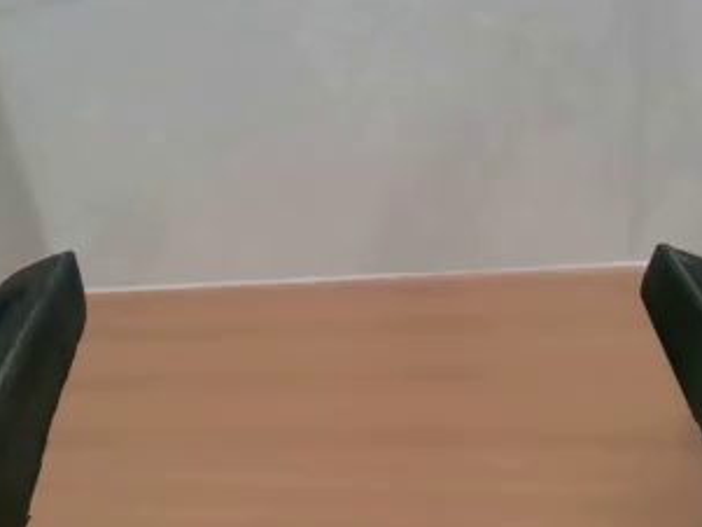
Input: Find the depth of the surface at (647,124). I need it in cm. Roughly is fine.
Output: 89cm.
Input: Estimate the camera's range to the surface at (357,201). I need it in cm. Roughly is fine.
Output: 96cm.
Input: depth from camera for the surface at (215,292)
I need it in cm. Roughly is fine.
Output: 103cm.
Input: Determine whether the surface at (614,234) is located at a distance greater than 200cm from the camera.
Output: Nope.
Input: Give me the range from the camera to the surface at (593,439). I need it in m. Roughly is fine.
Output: 0.69m.
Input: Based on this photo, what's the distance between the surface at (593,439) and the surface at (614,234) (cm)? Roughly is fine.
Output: 34cm.
